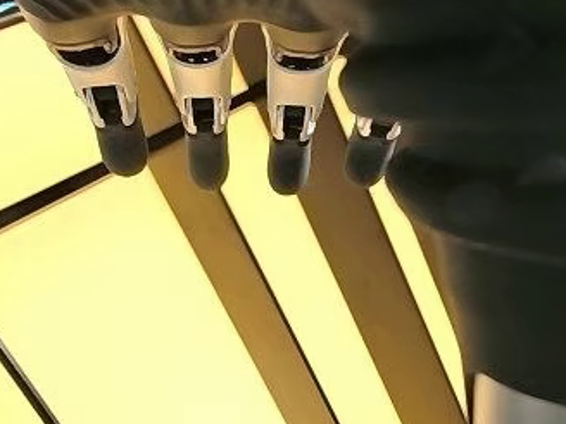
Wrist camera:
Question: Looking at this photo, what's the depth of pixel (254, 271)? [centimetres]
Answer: 71.7 cm

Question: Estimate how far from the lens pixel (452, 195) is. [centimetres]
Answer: 6.3 cm

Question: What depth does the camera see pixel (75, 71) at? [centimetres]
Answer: 12.6 cm

